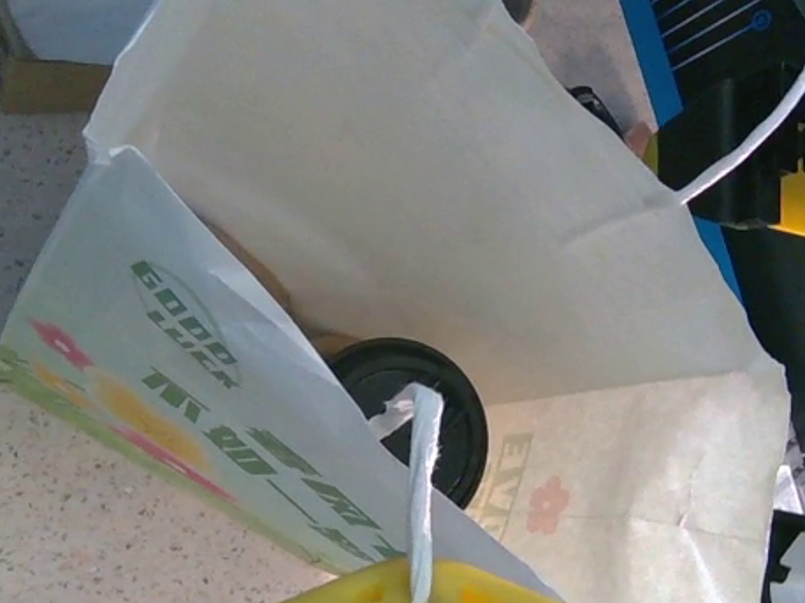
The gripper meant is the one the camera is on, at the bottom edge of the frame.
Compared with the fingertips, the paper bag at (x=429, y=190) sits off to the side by 0.1 inches to the right.
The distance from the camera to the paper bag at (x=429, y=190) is 10.3 inches.
